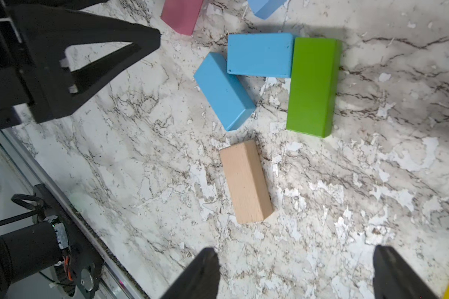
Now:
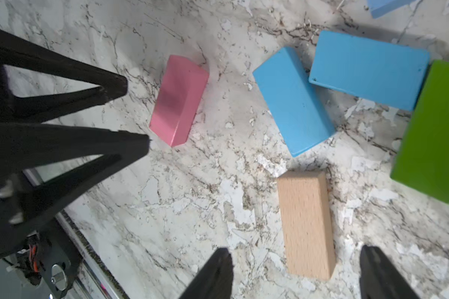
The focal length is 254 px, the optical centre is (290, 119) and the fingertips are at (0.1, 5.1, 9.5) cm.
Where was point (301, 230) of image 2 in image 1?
[239, 186]
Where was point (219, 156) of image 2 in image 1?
[186, 147]
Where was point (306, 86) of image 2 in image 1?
[227, 77]
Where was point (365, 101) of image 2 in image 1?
[270, 79]
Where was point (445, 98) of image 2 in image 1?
[305, 62]
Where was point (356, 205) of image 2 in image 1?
[278, 160]
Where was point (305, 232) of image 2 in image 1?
[242, 187]
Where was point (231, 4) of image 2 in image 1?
[178, 31]
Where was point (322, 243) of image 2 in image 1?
[254, 192]
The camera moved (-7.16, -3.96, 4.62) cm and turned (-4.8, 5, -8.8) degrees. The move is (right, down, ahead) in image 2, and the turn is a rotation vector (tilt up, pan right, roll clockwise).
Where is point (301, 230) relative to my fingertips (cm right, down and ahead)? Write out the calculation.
Same point in image 1: (239, 186)
Lens distortion: small
With the camera's turn undone = (239, 186) rotated by (4.8, -5, 8.8) degrees = (208, 155)
Shift in x = 208 - 301 = -93 px
Pixels from centre = 208 - 290 = -82 px
Depth = (focal length * move right - pixels from centre * move ahead) / shift = (254 * (-7.16) - (-82) * 4.62) / (-93) = (-1818.64 - (-378.84)) / (-93) = -1439.8 / (-93) = 15.5 cm
Right of the camera: about 0.7 cm
Down from the camera: about 6.3 cm
From the fingertips = (right, down, depth) - fingertips = (0.7, 6.3, 15.5) - (0.1, 5.1, 9.5) = (0.6, 1.2, 6.0) cm
Is that point where the fingertips would close? no
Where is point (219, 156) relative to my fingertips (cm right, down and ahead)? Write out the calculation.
Same point in image 1: (186, 147)
Lens distortion: small
With the camera's turn undone = (186, 147) rotated by (4.8, -5, 8.8) degrees = (158, 108)
Shift in x = 158 - 219 = -61 px
Pixels from centre = 158 - 290 = -132 px
Depth = (focal length * move right - pixels from centre * move ahead) / shift = (254 * (-7.16) - (-132) * 4.62) / (-61) = (-1818.64 - (-609.84)) / (-61) = -1208.8 / (-61) = 19.8 cm
Right of the camera: about -5.5 cm
Down from the camera: about 2.7 cm
From the fingertips = (right, down, depth) - fingertips = (-5.5, 2.7, 19.8) - (0.1, 5.1, 9.5) = (-5.6, -2.4, 10.3) cm
Is that point where the fingertips would close? no
